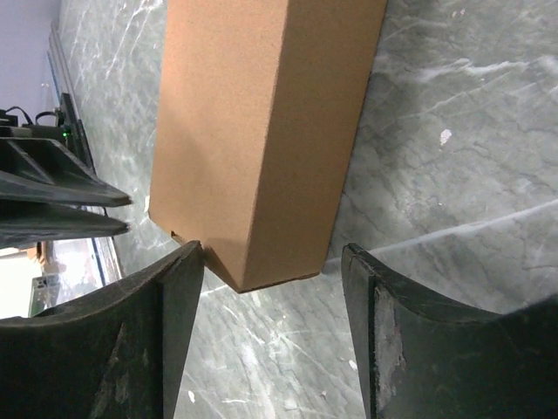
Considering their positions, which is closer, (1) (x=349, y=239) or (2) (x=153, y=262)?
(1) (x=349, y=239)

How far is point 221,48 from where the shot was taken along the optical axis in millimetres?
135

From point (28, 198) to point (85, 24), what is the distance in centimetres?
43.1

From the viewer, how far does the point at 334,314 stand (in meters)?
0.166

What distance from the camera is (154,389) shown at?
0.284 feet

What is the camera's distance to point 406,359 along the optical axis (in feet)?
0.234

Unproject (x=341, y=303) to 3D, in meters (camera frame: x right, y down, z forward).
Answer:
(0.026, 0.046, 0.163)

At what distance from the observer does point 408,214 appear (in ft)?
0.448

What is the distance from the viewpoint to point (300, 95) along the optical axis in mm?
123

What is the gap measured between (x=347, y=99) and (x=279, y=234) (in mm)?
62

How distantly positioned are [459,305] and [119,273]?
409 mm

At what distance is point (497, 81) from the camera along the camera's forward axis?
0.367 feet

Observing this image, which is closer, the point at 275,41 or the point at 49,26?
the point at 275,41

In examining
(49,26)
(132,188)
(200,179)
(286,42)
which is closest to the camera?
(286,42)

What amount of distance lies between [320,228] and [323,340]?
0.198 ft

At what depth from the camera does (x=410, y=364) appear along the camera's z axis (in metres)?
0.070

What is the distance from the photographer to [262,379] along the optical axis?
20.9 cm

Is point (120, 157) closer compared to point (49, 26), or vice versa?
point (120, 157)

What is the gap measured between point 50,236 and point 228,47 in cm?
14.1

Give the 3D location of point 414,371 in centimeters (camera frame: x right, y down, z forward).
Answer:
(2.6, 3.3, 6.8)

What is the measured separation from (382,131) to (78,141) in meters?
0.500

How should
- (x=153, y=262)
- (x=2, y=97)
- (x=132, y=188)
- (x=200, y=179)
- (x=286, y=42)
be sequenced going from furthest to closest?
(x=2, y=97)
(x=132, y=188)
(x=153, y=262)
(x=200, y=179)
(x=286, y=42)

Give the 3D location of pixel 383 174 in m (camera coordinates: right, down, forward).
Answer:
(0.041, -0.014, 0.144)
